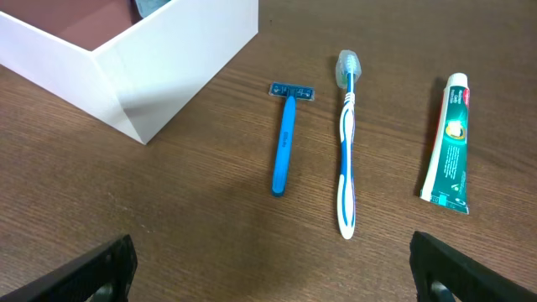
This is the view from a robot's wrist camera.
Turning the photo 90 degrees so its right edge becomes the bottom, would the toothpaste tube be below or above the gripper?
Answer: below
Would an arrow drawn from the gripper pointing away from the toothpaste tube aim to the right or left?
Answer: left
